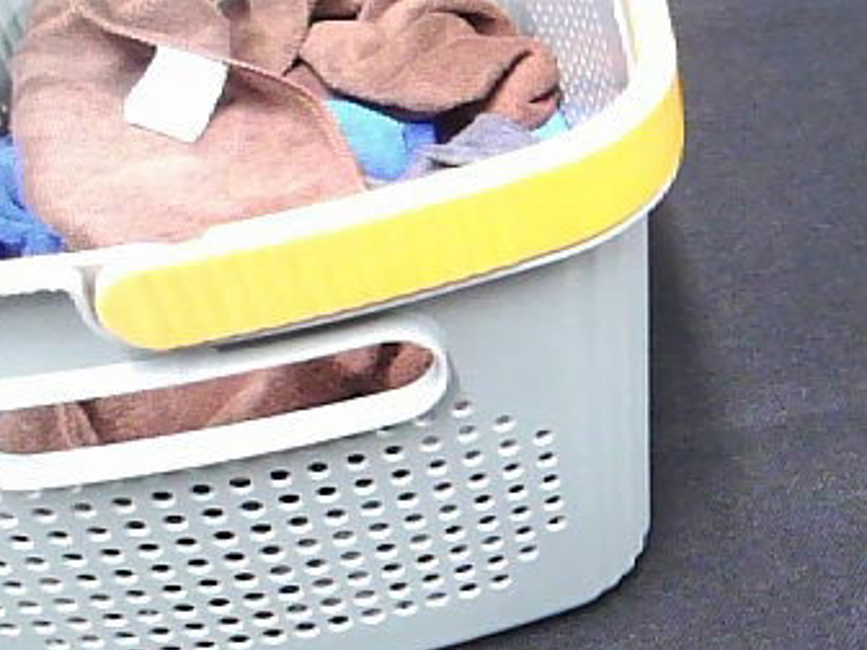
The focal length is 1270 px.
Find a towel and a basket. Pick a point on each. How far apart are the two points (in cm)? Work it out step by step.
Towel: pixel (419, 45), depth ≈ 53.8 cm
Basket: pixel (447, 509), depth ≈ 37.3 cm
Gap in the image plane ≈ 19.4 cm
Depth gap = 53.8 - 37.3 = 16.5 cm
Distance = sqrt(gap in the image plane^2 + depth gap^2) = sqrt(19.4^2 + 16.5^2) = 25.5 cm
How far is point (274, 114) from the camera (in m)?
0.476
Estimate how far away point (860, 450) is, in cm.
47.9
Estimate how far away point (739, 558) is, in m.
0.450
